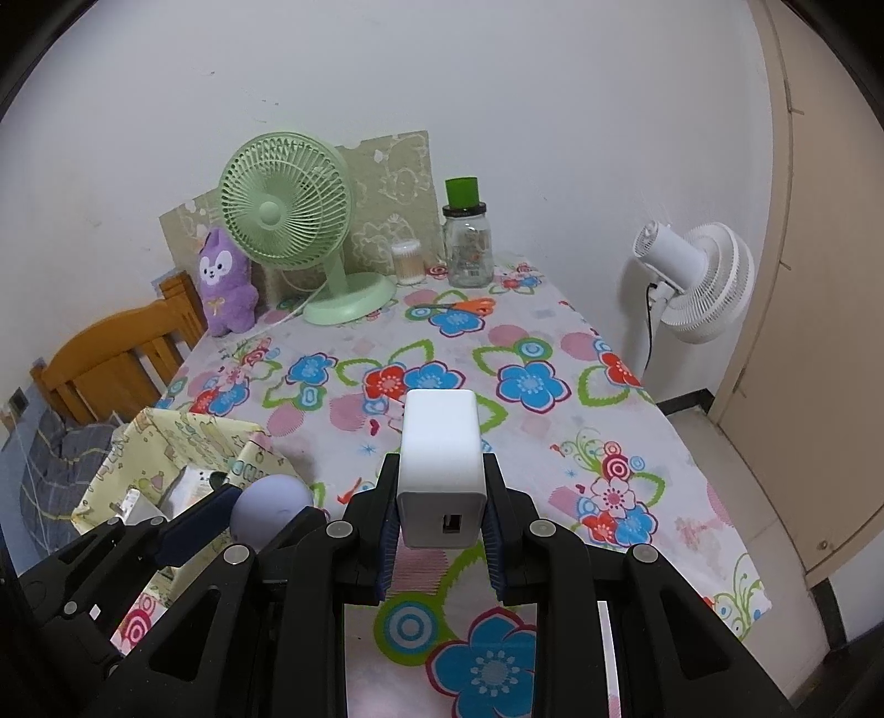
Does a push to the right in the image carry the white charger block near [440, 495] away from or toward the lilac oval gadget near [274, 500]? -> away from
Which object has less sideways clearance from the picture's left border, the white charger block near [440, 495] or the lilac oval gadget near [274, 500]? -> the lilac oval gadget
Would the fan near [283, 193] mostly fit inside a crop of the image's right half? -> no
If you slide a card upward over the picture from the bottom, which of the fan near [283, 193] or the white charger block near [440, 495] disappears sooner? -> the white charger block
